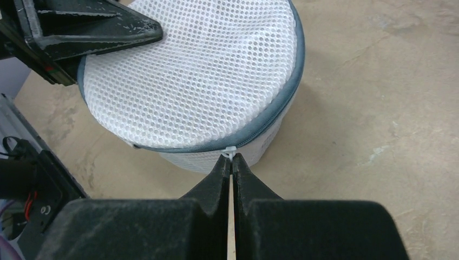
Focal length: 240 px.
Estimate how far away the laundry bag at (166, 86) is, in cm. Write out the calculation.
True size ≈ 14.3 cm
Edges: (79, 86), (297, 86)
Size in the image = 297 - 79 = 218 px
Distance from the camera = focal length · true size / size in the image = 240 · 14.3 / 218 = 15.7 cm
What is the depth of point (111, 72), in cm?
16.0
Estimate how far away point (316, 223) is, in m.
0.032
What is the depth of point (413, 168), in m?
0.191
